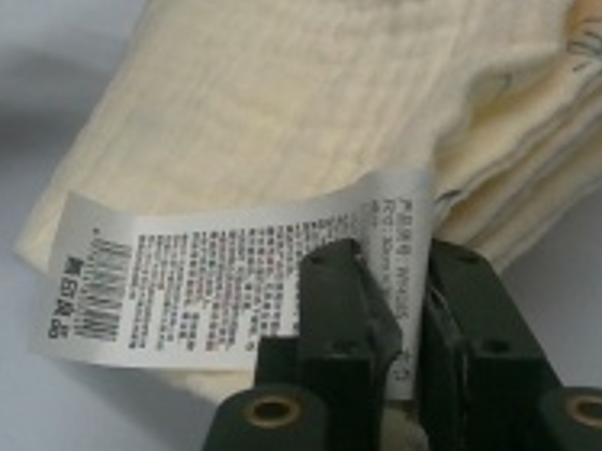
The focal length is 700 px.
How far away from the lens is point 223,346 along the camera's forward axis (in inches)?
4.71

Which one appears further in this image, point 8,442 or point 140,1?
point 140,1

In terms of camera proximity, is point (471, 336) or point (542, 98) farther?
point (542, 98)

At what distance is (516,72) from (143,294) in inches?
3.21

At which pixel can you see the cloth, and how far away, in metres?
(355, 17), 0.164 metres

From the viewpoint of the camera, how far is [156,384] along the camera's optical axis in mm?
180

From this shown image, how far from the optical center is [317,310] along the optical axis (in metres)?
0.086

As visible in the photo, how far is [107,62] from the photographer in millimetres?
271

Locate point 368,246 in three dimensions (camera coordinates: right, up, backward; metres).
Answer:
(0.010, -0.003, -0.099)

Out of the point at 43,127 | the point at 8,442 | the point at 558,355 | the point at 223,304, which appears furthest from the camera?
the point at 43,127

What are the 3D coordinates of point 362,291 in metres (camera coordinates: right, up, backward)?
(0.008, -0.009, -0.092)

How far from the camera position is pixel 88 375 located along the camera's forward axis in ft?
0.618

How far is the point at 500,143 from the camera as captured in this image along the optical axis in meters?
0.103

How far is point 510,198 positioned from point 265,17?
0.093 m

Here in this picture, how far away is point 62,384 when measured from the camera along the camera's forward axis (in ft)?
0.620

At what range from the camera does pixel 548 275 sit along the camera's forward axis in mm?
163

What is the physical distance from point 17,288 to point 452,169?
0.157 m
